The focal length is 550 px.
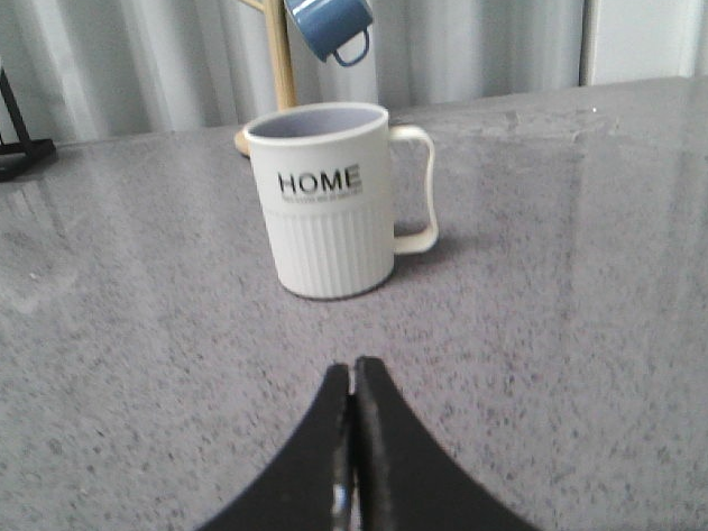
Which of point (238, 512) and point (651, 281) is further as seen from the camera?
point (651, 281)

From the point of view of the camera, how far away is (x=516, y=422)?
0.716ft

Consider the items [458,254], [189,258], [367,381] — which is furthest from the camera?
[189,258]

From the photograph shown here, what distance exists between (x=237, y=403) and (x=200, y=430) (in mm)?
20

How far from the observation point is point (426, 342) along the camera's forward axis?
272 mm

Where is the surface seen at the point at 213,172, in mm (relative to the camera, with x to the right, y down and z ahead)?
(-145, -96, 567)

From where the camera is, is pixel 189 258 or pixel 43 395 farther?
pixel 189 258

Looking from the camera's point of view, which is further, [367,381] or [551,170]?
[551,170]

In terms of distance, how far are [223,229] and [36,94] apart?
45.7 cm

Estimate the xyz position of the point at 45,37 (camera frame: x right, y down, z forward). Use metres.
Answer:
(-0.374, -0.276, 0.670)

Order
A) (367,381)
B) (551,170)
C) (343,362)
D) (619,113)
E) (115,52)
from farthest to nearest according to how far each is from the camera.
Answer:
(115,52), (619,113), (551,170), (343,362), (367,381)

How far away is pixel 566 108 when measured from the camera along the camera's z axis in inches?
24.74

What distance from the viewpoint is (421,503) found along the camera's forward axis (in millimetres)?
66

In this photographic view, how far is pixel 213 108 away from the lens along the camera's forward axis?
0.749 metres

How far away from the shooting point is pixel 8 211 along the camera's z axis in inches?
21.03

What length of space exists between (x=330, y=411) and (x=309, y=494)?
2.3cm

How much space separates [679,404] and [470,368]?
3.22 inches

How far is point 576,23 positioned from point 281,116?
520 mm

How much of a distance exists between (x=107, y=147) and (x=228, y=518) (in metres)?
0.749

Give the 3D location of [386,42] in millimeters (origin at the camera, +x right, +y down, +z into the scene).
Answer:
(41, -283, 693)

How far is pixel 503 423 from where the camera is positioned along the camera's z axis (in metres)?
0.219

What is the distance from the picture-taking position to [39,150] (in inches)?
26.70

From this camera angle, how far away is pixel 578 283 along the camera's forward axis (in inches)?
11.90
